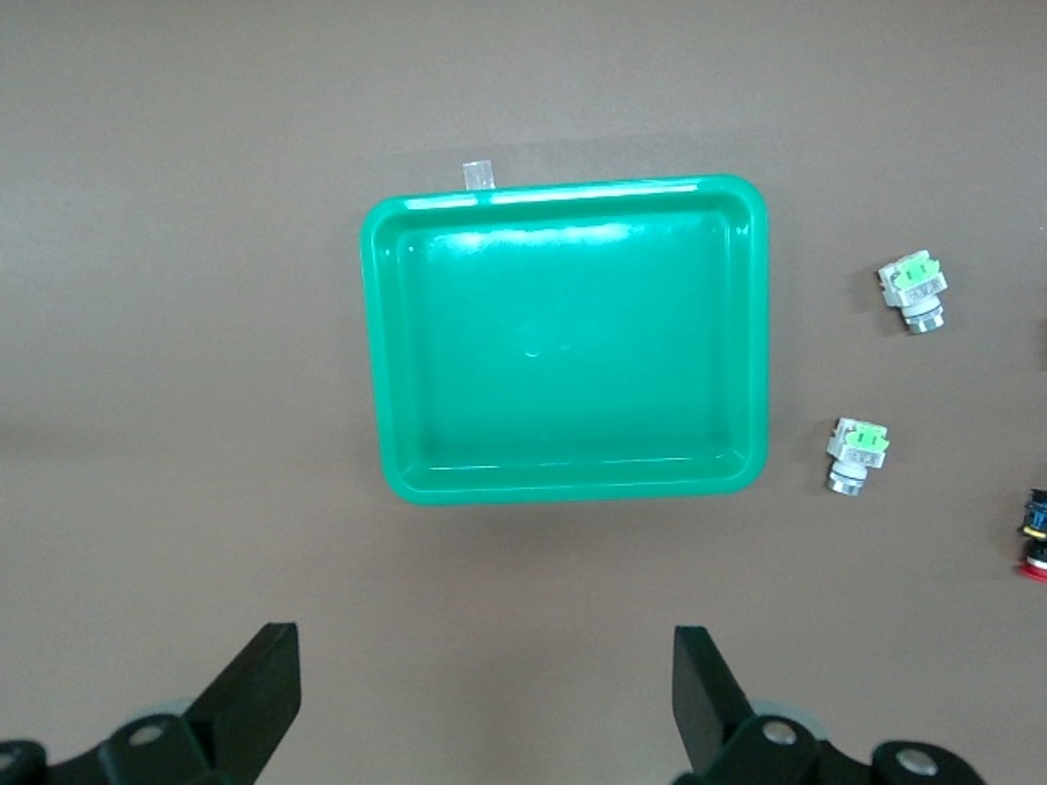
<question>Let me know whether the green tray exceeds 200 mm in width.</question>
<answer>yes</answer>
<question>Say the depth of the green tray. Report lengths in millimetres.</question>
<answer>563</answer>
